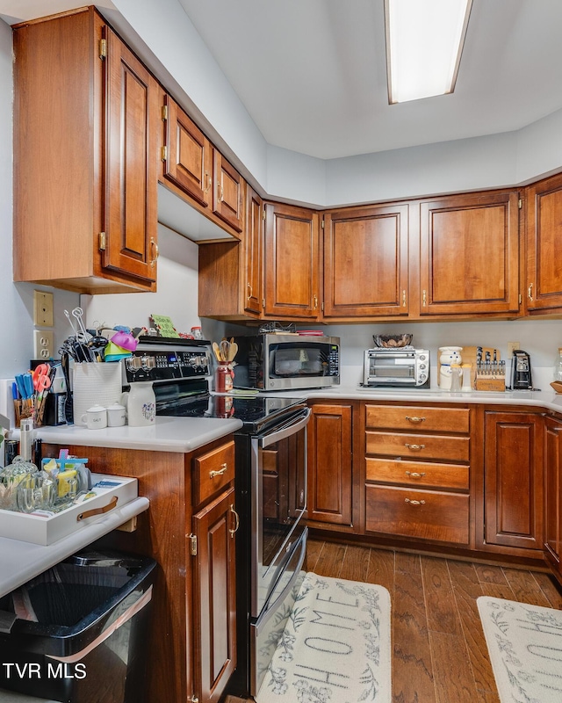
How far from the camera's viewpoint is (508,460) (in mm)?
2119

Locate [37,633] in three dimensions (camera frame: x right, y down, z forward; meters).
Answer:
(-0.46, 0.53, 0.73)

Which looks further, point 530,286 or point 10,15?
point 530,286

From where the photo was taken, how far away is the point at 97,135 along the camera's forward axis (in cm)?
115

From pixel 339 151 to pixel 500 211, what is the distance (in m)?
1.08

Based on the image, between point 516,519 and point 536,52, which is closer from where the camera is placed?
point 536,52

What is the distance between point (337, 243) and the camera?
2.74m

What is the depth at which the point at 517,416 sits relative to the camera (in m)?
2.11

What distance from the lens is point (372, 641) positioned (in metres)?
1.57

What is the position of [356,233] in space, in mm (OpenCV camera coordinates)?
(517, -813, 2695)

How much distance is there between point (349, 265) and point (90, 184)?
1.88m

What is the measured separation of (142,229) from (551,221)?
2.23 metres

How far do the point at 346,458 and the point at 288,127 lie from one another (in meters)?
1.98

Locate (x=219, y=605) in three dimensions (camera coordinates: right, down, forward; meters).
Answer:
(-0.19, 0.78, 1.20)

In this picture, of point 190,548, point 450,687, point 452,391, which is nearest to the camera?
point 190,548

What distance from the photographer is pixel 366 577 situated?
2.03m

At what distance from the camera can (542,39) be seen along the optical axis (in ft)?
5.33

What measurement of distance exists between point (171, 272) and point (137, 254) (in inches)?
30.9

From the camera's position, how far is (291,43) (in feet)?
5.42

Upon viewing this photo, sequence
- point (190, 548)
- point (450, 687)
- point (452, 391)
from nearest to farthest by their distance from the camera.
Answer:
point (190, 548)
point (450, 687)
point (452, 391)

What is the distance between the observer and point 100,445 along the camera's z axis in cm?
111

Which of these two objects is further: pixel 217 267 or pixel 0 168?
pixel 217 267

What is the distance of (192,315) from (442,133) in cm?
185
